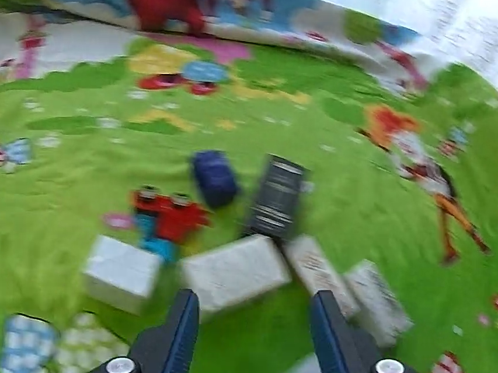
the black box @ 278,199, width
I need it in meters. 0.039 m
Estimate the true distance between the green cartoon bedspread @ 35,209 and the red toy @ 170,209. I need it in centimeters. 11.9 cm
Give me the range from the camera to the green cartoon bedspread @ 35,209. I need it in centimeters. 26.3 cm
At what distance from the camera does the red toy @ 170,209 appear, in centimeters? 27.0 cm
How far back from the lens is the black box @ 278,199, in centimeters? 29.6 cm
